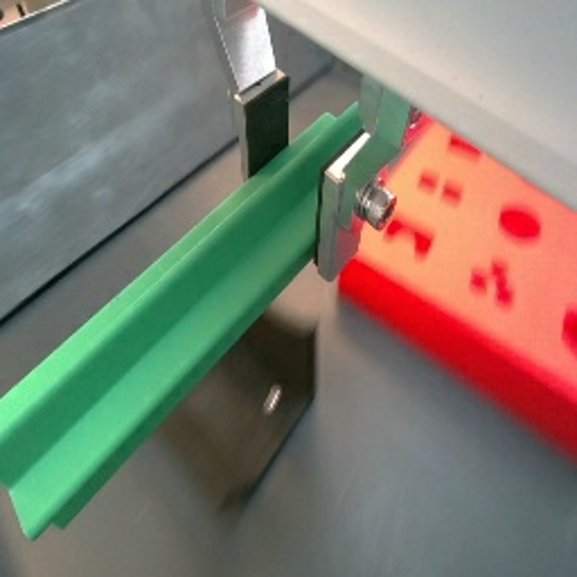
Q: Where along the depth axis is the spot at pixel (510, 420), counting from the camera? Report lengths in centimeters.
A: 27.6
Q: Where along the depth axis is the spot at pixel (145, 19), counting from the camera? Report lengths in centimeters.
A: 46.8
Q: Where along the depth axis is the spot at pixel (64, 553), counting from the camera? Report lengths in centimeters.
A: 25.0
Q: Where along the depth axis is the spot at pixel (183, 404), counting from the camera? Report lengths in centimeters.
A: 29.2
Q: Where along the depth axis is the spot at pixel (494, 424), counting from the camera? Report lengths in centimeters.
A: 27.6
Q: Where along the depth axis is the spot at pixel (524, 334), counting from the camera? Report lengths in centimeters.
A: 25.8
